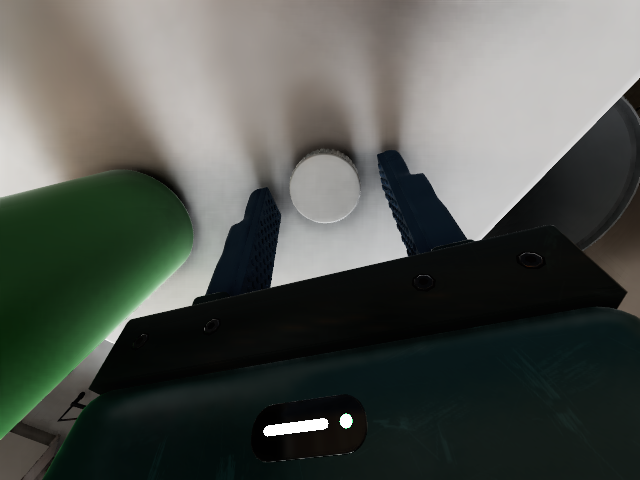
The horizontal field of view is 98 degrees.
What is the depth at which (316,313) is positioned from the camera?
61mm

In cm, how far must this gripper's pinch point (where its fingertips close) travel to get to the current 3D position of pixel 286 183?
2.3

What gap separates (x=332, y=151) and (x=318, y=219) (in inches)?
1.36

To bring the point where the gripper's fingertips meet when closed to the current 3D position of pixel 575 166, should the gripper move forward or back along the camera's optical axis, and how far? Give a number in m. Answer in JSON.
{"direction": "forward", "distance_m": 0.459}

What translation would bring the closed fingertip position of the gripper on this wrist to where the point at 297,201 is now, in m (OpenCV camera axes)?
(-0.014, 0.009, -0.008)

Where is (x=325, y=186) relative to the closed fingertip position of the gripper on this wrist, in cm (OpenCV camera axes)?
(0.0, 0.2, -1.2)

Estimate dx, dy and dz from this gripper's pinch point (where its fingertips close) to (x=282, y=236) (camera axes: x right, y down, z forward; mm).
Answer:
(-26, 27, 20)

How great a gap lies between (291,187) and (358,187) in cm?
3.3

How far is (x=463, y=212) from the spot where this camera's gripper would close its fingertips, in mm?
79

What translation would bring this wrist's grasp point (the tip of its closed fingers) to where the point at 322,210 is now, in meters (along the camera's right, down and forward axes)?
(-0.002, 0.014, -0.007)

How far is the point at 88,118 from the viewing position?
14.9cm

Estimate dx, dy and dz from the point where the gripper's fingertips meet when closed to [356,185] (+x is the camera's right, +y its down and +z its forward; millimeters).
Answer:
(15, 2, -14)

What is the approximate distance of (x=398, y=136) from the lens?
0.143 metres

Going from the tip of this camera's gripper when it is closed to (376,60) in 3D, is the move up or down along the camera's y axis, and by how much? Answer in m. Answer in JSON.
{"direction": "up", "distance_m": 0.055}

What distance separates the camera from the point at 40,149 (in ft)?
0.516

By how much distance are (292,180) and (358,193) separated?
3.3cm

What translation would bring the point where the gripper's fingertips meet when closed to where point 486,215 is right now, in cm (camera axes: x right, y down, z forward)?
(9.1, 1.5, 0.7)

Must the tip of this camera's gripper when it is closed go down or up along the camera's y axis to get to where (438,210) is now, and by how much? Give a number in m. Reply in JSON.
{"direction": "down", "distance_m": 0.019}

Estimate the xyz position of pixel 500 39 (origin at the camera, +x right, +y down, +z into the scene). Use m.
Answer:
(0.080, -0.089, 0.124)

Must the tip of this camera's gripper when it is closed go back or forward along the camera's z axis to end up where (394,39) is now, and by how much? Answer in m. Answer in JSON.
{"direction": "back", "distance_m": 0.024}
